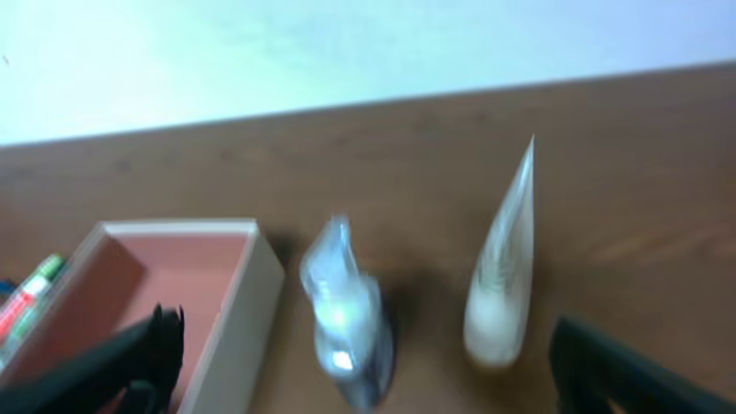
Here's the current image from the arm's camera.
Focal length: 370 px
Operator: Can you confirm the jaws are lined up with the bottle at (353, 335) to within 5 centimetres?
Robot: no
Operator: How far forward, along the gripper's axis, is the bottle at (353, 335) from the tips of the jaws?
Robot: Around 12.5 centimetres forward.
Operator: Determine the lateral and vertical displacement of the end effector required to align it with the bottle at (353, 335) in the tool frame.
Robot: It's 0.8 centimetres left and 11.7 centimetres down in the gripper's frame.
